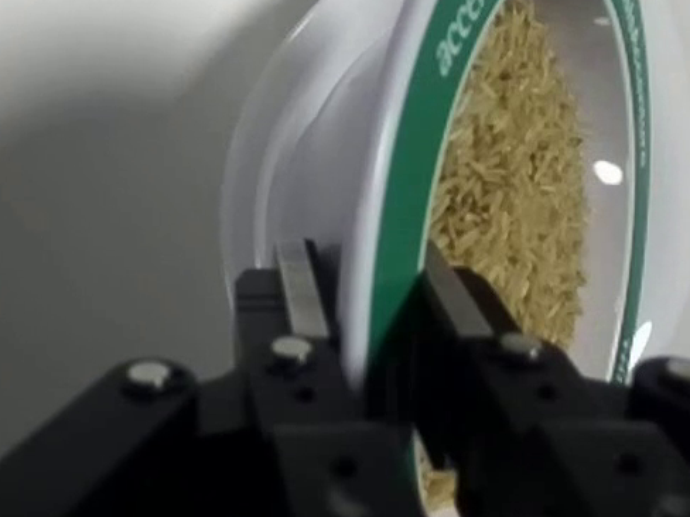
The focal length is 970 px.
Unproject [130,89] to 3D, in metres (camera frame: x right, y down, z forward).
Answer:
(-0.065, -0.051, 0.285)

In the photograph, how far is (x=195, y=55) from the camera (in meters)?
0.298

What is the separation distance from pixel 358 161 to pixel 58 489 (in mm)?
72

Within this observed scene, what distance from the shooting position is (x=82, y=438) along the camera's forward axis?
0.107 metres

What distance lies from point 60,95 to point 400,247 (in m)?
0.155

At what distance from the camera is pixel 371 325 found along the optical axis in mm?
150

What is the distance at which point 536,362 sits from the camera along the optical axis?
134 mm

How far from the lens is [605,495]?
0.101 m

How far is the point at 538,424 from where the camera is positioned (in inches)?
4.42

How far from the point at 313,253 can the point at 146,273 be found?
0.148 meters

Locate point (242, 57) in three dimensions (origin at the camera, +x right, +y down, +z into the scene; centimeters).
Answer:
(-3.3, -6.5, 30.9)

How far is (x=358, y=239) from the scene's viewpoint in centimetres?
14.7

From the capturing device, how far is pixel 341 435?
0.105 metres

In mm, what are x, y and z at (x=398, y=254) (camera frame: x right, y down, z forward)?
(8, -1, 154)

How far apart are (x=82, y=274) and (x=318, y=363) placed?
178mm

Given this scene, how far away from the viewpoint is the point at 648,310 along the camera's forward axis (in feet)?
1.360

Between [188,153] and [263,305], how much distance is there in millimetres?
166
